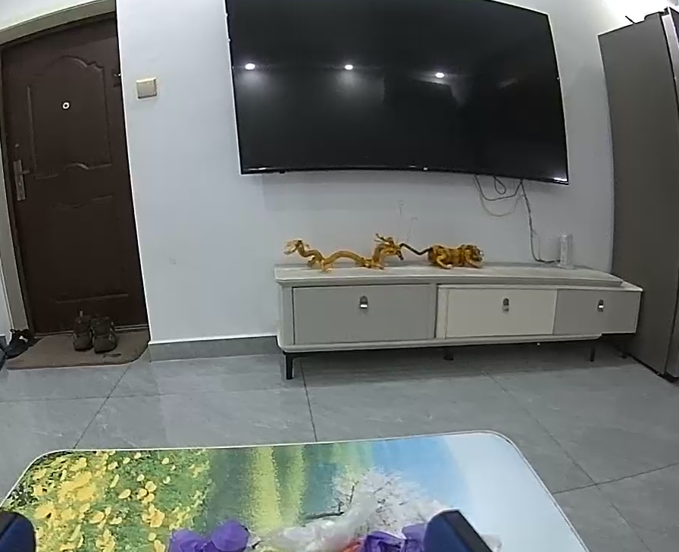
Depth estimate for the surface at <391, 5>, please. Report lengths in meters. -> 1.86
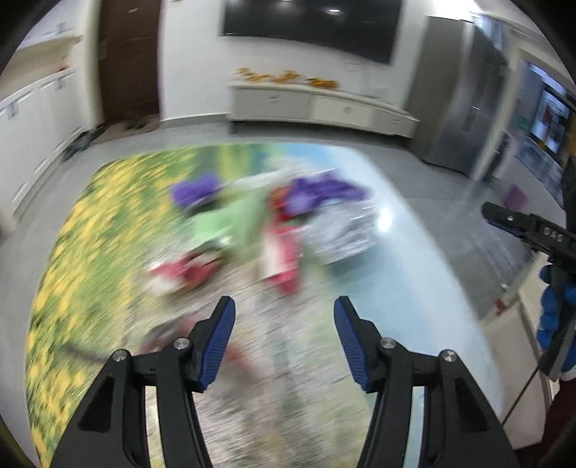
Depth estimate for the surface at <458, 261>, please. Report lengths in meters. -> 0.96
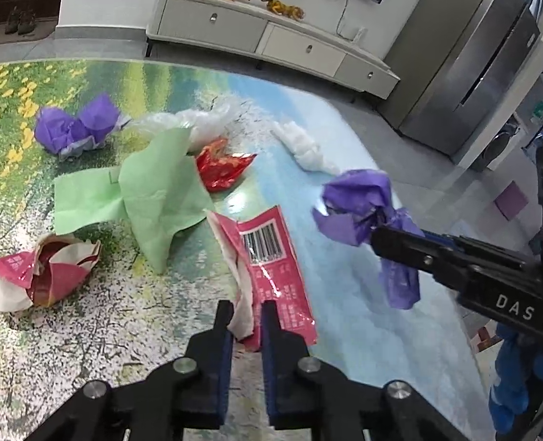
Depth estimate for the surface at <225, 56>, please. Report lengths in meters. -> 1.69
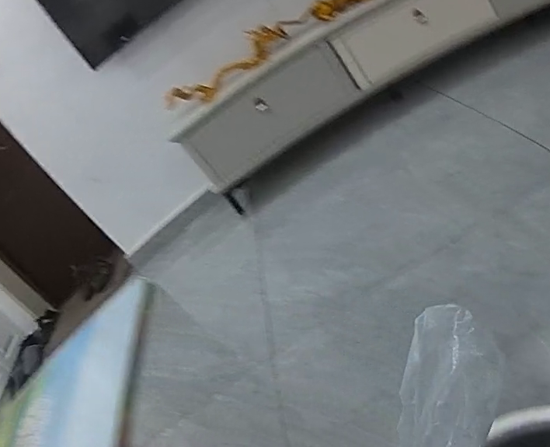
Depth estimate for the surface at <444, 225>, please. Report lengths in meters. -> 1.02
